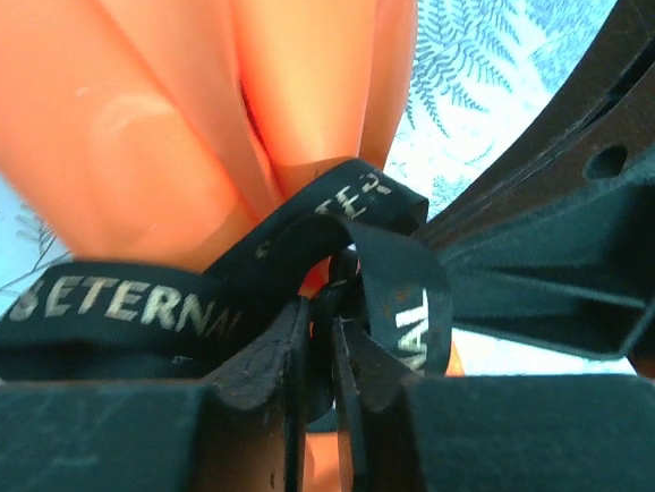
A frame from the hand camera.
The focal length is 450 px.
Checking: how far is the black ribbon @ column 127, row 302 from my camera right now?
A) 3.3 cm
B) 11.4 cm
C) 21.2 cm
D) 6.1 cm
B
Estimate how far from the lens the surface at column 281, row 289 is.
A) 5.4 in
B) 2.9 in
A
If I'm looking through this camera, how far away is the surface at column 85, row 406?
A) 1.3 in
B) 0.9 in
A
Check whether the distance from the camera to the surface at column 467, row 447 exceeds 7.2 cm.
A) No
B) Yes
A
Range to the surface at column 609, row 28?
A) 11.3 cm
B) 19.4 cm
A
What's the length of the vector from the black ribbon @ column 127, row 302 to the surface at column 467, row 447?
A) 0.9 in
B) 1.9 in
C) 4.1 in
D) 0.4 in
C
